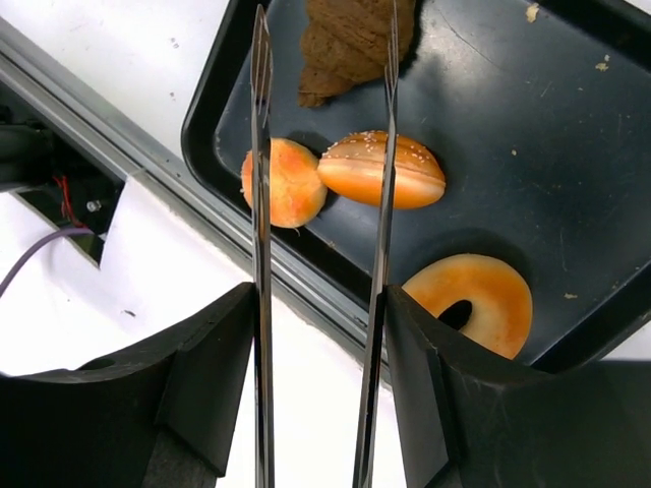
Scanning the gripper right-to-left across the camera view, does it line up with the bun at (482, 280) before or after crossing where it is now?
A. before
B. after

A

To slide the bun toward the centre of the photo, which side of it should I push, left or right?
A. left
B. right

B

